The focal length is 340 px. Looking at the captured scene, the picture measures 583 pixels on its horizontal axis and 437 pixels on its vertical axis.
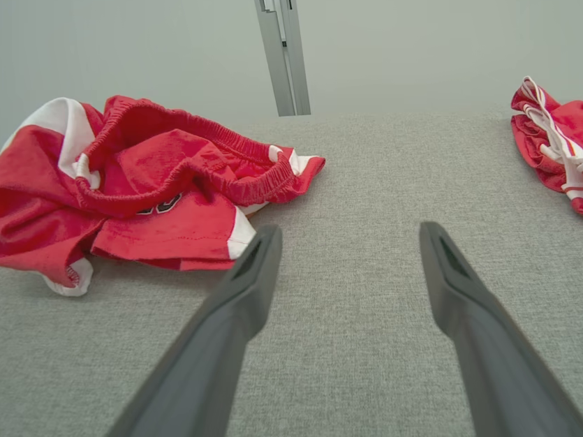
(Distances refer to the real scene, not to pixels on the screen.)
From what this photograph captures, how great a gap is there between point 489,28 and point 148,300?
0.73 meters

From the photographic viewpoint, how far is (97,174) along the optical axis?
10.25 inches

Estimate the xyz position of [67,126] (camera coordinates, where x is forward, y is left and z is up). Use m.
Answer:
(0.274, 0.167, 0.070)

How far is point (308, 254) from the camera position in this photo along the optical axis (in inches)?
9.51

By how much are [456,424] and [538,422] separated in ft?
0.41

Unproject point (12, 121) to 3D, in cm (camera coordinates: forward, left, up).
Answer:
(93.5, 70.6, 24.7)

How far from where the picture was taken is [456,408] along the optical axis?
15.9 cm

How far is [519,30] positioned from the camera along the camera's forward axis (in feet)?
1.95

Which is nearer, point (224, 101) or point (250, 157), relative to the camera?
point (250, 157)

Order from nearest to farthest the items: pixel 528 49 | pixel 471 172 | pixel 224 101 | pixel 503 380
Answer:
1. pixel 503 380
2. pixel 471 172
3. pixel 528 49
4. pixel 224 101

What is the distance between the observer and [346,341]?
0.630ft

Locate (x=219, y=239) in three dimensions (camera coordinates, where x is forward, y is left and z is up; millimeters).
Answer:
(215, 42, -12)

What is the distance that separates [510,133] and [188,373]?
15.10 inches

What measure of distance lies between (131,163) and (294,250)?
133 millimetres

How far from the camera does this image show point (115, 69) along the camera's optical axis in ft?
2.63

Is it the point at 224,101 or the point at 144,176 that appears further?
the point at 224,101

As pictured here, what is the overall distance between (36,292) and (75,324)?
5.4cm

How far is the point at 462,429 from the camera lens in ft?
0.50

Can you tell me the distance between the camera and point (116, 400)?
0.20 m

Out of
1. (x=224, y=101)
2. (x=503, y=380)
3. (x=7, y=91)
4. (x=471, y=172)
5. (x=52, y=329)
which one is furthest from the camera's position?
(x=7, y=91)

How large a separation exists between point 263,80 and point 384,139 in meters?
0.48

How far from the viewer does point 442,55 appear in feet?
2.14
